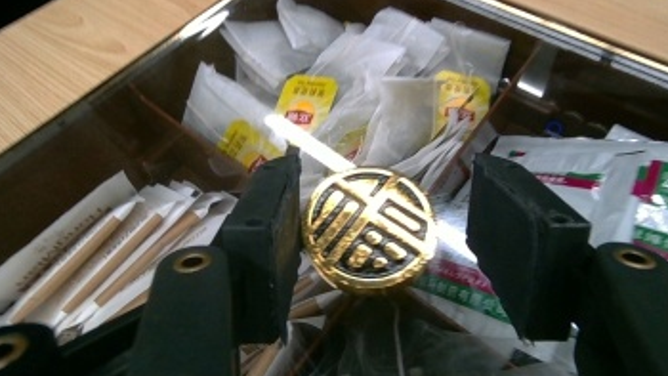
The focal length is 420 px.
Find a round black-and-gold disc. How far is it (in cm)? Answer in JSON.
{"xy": [369, 220], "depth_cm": 8.8}
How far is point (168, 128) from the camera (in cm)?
16.7
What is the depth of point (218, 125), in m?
0.171
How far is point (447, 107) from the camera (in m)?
0.176
